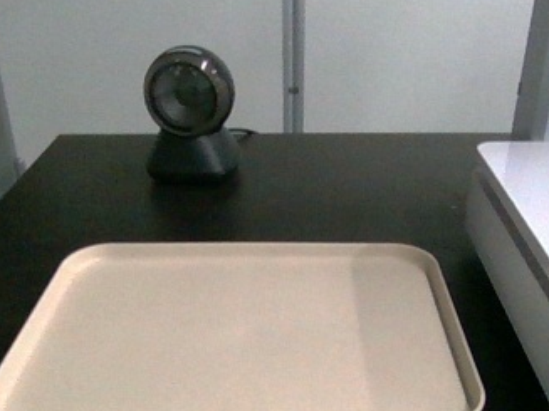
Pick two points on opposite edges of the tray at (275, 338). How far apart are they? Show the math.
Real size ≈ 30.3 cm
Opposite edges: (17, 337), (464, 340)
Apparent size = sqrt((464 - 17)^2 + (340 - 337)^2) = 447 px
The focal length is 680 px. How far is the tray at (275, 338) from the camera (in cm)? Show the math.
Depth = focal length * real size / apparent size = 680 * 30.3 / 447 = 46.1 cm
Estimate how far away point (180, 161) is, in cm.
70.2
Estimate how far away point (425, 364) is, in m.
0.445
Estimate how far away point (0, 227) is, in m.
0.632
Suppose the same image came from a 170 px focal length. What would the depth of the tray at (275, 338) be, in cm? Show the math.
Depth = focal length * real size / apparent size = 170 * 30.3 / 447 = 11.5 cm
